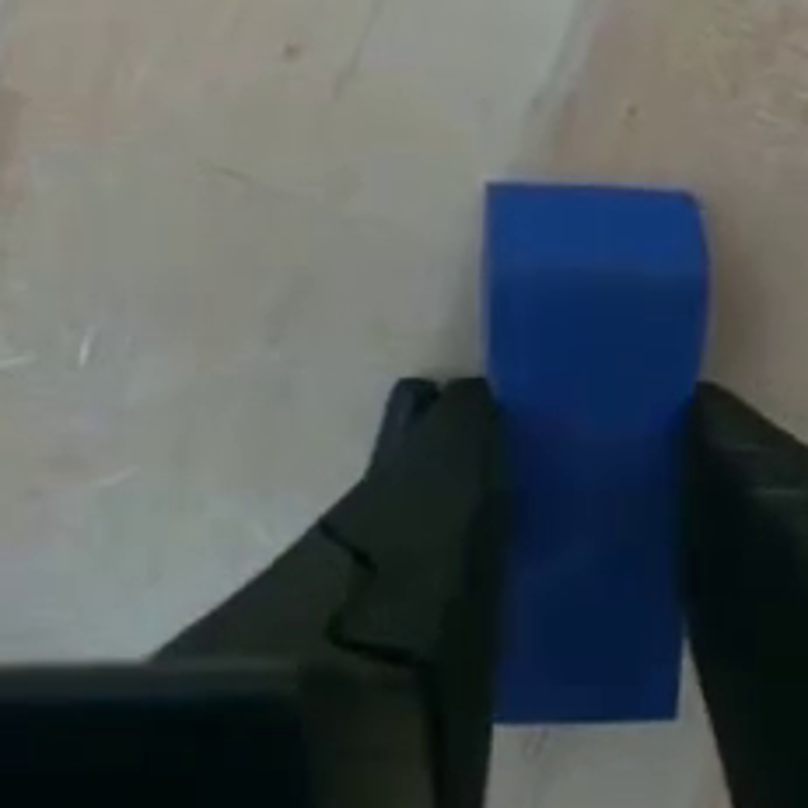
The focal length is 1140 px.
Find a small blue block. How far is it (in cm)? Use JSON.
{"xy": [589, 295], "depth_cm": 9.7}
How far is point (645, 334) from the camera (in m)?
0.097
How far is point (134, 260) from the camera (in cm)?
9.9
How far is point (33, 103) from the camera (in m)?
0.095
